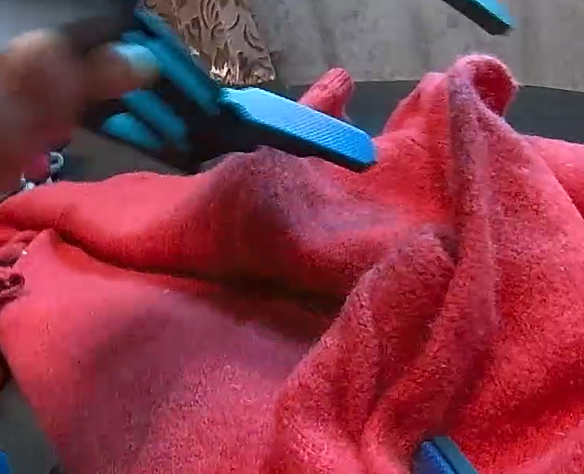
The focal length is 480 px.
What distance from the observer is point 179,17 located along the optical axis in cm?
78.9

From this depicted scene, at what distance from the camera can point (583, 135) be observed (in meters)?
0.369

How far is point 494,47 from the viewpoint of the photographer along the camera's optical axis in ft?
2.093

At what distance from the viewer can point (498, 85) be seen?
6.69 inches

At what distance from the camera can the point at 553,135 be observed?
0.383m

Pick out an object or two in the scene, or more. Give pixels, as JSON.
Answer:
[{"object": "red knitted sweater", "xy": [366, 317]}]

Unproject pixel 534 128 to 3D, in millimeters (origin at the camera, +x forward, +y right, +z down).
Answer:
(403, 230, -105)

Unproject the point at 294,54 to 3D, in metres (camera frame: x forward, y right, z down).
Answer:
(0.857, 0.015, -0.342)

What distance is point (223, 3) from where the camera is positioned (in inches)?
28.64

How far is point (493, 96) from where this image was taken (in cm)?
17.2

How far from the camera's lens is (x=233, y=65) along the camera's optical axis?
789 mm
